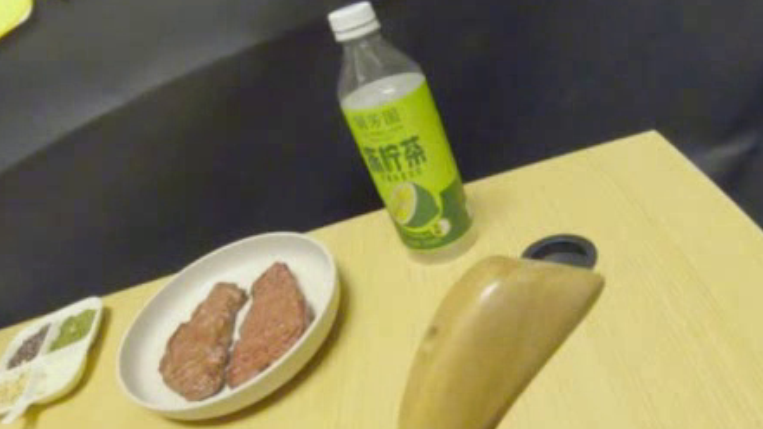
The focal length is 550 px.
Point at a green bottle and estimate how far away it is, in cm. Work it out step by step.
Position in the image: (386, 104)
Edges: (358, 145), (438, 116)
Span in the image = √((438 − 358)² + (145 − 116)²) = 85 px
True span ≈ 5.7 cm
Distance = focal length × true span ÷ span in the image = 550 × 5.7 ÷ 85 = 36.9 cm
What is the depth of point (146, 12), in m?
0.501
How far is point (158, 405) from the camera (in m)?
0.360
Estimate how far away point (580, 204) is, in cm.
41.3
